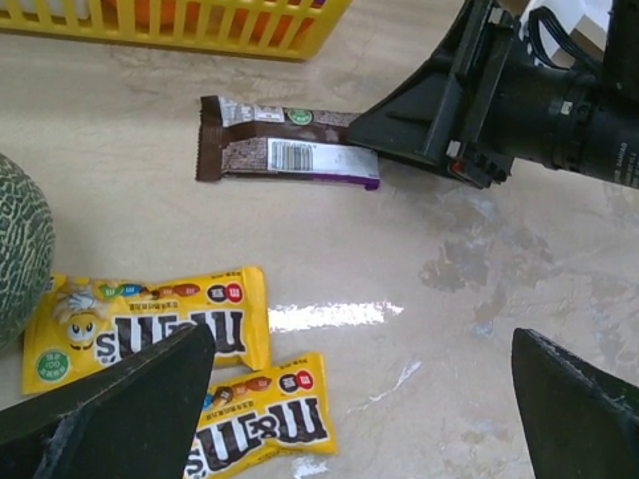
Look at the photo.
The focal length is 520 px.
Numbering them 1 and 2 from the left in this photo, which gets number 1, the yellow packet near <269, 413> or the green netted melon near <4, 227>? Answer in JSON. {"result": "the green netted melon"}
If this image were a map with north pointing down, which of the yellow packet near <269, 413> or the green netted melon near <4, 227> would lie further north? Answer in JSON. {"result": "the yellow packet"}
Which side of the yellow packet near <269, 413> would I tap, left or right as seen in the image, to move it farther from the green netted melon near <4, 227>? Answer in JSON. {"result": "left"}
